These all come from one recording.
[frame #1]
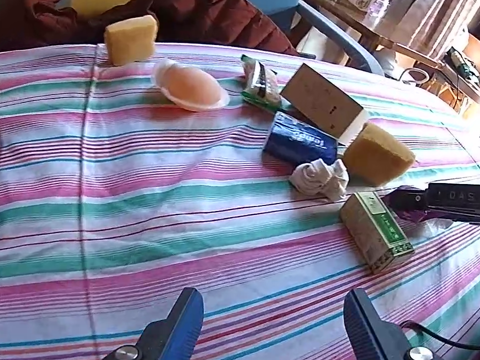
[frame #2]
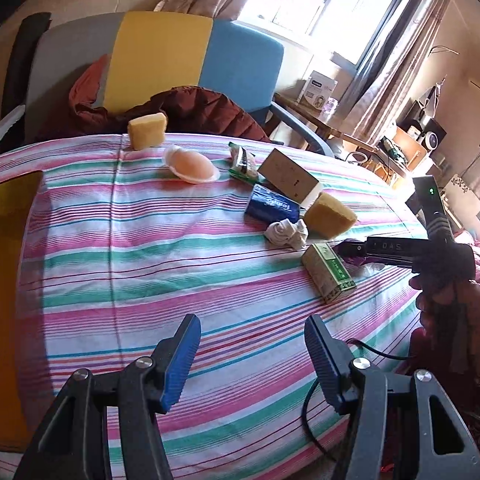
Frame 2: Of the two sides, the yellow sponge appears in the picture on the right.
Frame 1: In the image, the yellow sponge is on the right.
